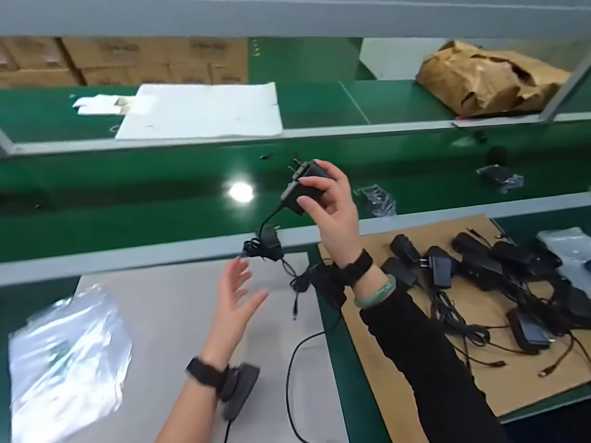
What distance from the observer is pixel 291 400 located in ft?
1.429

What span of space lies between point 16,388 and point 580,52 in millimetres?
1842

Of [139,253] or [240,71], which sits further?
[240,71]

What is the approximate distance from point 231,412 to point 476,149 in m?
1.274

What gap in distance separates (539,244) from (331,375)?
25.53 inches

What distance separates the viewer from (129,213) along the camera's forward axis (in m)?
0.745

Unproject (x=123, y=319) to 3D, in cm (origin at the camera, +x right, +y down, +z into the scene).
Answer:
(-31.9, 18.2, 49.8)

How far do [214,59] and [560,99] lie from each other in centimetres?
213.4

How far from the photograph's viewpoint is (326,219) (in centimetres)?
36.7

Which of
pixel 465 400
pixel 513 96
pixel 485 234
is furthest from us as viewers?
pixel 513 96

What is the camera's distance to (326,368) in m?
0.469

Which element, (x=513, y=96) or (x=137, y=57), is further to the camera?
(x=137, y=57)

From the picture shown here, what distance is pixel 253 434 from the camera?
16.58 inches

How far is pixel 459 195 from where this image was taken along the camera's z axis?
1.412 metres

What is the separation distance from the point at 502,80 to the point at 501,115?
0.476ft

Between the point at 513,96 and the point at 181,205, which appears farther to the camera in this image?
the point at 513,96

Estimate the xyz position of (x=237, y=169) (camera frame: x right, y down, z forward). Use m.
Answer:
(-0.186, -0.167, 0.866)

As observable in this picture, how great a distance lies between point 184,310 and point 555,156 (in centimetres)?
124.7

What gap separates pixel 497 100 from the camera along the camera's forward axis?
108.7 centimetres

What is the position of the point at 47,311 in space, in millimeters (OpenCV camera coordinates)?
(-469, 169, 506)

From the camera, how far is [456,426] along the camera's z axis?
0.316m

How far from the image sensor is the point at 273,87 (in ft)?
3.662

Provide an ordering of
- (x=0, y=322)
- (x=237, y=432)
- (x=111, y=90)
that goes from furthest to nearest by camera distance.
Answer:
(x=111, y=90) > (x=0, y=322) > (x=237, y=432)
